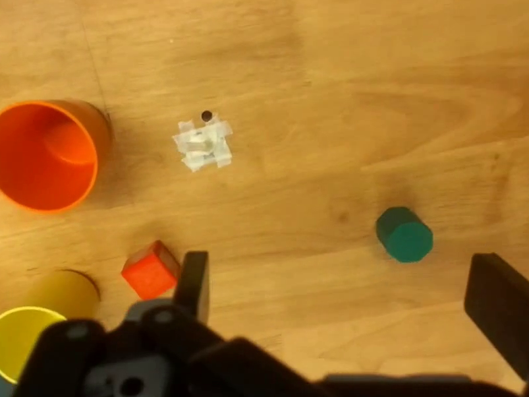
How far does the camera sit from the red block located at (151,266)? -> 41.5 centimeters
How far would I have to move to get from the yellow cup located at (63,297) to the red block located at (151,266) in a straight line? -> 7.5 centimeters
need width of the red block located at (151,266) -> 4.4 centimeters
Give me the depth of the orange cup located at (49,136). -> 39.9 centimeters
